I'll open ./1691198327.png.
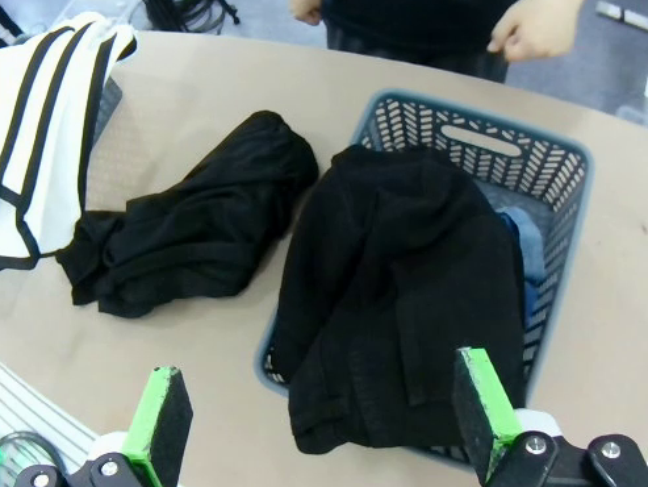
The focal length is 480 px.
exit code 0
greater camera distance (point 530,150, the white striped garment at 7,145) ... point 530,150
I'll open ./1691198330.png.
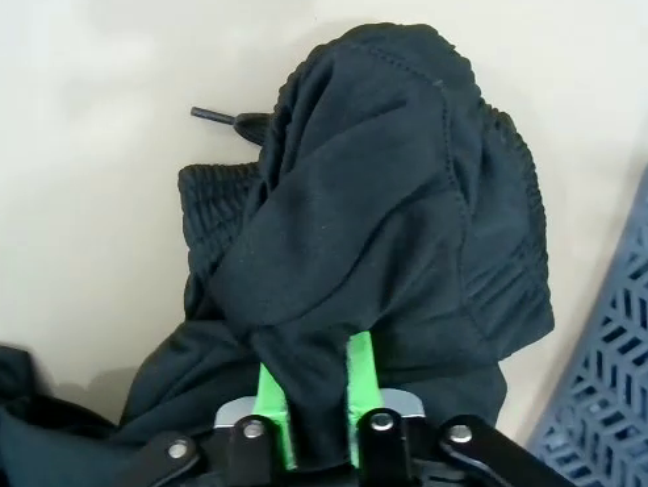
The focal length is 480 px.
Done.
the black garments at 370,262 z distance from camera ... 4.7 inches
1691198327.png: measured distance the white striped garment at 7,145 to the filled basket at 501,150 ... 17.2 inches
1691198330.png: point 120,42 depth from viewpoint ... 5.7 inches
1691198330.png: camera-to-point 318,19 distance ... 6.2 inches
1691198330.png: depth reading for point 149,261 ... 6.8 inches
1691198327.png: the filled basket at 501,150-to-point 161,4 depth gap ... 47.2 inches
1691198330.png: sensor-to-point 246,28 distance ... 6.0 inches
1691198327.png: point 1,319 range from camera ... 24.6 inches
